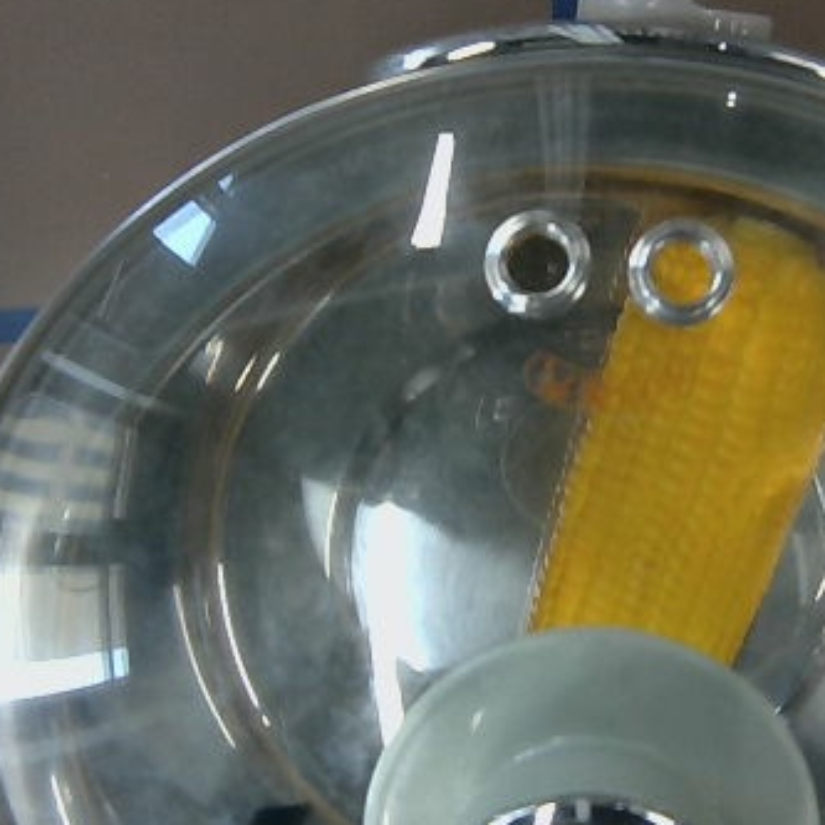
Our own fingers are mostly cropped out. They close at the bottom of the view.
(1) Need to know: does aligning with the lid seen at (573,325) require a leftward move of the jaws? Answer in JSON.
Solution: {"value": true}
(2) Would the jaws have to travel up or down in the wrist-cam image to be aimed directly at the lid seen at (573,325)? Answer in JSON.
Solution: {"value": "up"}
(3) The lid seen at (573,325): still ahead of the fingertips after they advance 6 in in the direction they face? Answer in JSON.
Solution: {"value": false}
